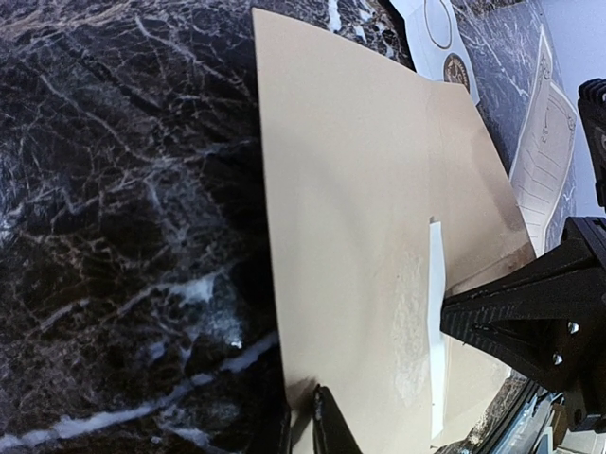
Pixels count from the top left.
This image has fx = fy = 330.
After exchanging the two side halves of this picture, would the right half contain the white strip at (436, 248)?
No.
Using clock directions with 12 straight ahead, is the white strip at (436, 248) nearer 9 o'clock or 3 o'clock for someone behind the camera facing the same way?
3 o'clock.
